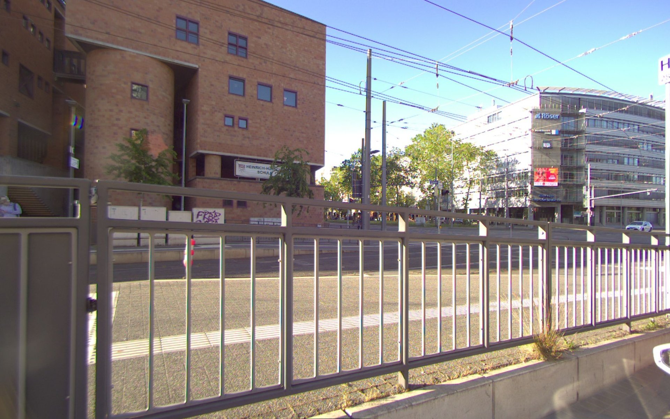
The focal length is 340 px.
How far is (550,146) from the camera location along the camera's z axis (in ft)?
219

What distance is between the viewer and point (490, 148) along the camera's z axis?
7589 centimetres

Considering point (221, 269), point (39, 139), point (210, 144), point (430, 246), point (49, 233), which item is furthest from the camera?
point (39, 139)

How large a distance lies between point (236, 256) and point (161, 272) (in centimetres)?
341

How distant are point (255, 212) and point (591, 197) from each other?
66648mm

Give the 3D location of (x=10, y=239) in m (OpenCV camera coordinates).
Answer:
(-9.92, 0.81, 10.41)

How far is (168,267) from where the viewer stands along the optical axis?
8.34 meters

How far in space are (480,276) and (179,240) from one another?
35.3 ft

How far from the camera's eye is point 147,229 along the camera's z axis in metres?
12.3

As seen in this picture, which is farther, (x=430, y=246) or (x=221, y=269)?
(x=430, y=246)

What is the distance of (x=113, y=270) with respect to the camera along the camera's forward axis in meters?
8.09

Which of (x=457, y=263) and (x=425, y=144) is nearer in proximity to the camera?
(x=457, y=263)

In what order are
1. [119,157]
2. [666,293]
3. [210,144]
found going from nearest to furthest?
[666,293] < [119,157] < [210,144]

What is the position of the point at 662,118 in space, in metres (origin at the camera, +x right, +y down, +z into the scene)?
(3.97, -1.10, 4.19)

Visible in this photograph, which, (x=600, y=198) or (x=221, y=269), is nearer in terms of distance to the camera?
(x=221, y=269)

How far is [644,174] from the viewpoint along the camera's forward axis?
7124 centimetres

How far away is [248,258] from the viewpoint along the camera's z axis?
35.1ft

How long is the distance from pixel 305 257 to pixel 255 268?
2589 mm

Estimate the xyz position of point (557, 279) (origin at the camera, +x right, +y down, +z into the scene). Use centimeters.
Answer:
(425, 125, 664)

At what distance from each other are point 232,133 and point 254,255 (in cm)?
2068

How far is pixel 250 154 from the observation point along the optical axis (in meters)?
30.4

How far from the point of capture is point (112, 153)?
20.1m

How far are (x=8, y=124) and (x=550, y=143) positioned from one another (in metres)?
76.7
